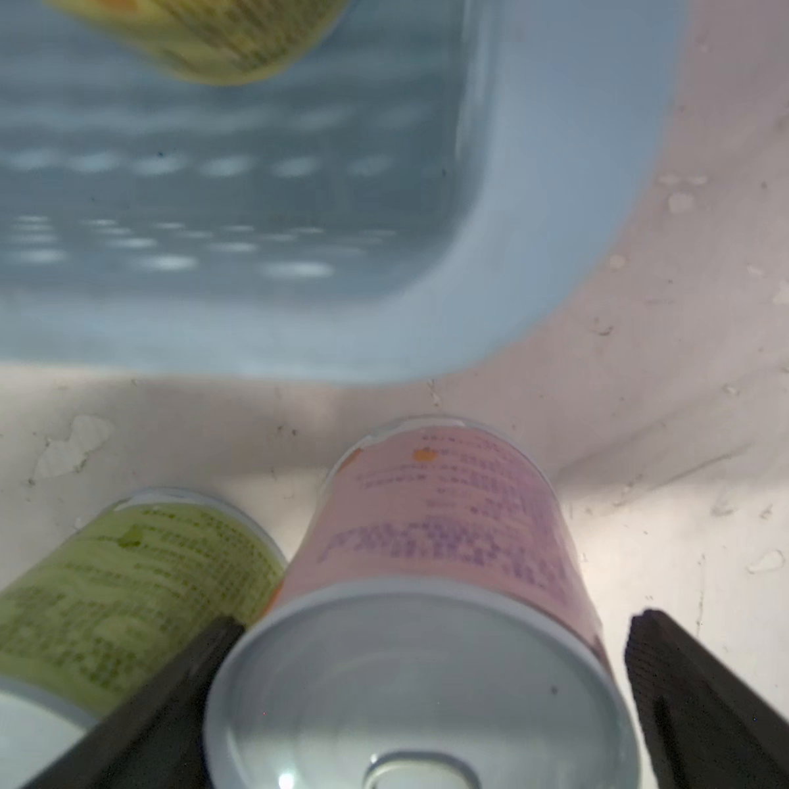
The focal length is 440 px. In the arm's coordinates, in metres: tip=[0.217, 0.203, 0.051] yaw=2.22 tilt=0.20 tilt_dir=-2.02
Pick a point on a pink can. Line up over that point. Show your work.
Pink can: pixel (422, 664)
Spot straight below the gripper: (437, 637)
Error right in the picture ≈ 0.000 m
Error up in the picture ≈ 0.019 m (measured in the arm's xy plane; from this camera angle, the point appears below the landing spot)
Picture right, in the arm's axes = (cos(yaw), sin(yaw)) = (cos(2.22), sin(2.22)) = (-0.605, 0.797)
Picture up, in the arm's axes = (-sin(yaw), cos(yaw)) = (-0.797, -0.605)
Move = error right · picture right + error up · picture up = 0.000 · (-0.605, 0.797) + 0.019 · (-0.797, -0.605) = (-0.015, -0.011) m
New position = tip + move = (0.217, 0.203) + (-0.015, -0.011) = (0.202, 0.192) m
Length of the move = √((-0.015)² + (-0.011)²) = 0.019 m
Lined up to begin with (within 0.02 m)? 0.019 < 0.02, so yes
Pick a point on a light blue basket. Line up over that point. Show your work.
Light blue basket: pixel (242, 204)
Spot straight below the gripper: (437, 637)
Error right in the picture ≈ -0.051 m
Error up in the picture ≈ 0.084 m
Picture right, in the arm's axes = (cos(yaw), sin(yaw)) = (cos(2.22), sin(2.22)) = (-0.605, 0.797)
Picture up, in the arm's axes = (-sin(yaw), cos(yaw)) = (-0.797, -0.605)
Move = error right · picture right + error up · picture up = -0.051 · (-0.605, 0.797) + 0.084 · (-0.797, -0.605) = (-0.036, -0.091) m
New position = tip + move = (0.217, 0.203) + (-0.036, -0.091) = (0.181, 0.112) m
Length of the move = √((-0.036)² + (-0.091)²) = 0.098 m
Lined up to begin with (within 0.02 m)? 0.098 ≥ 0.02, so no
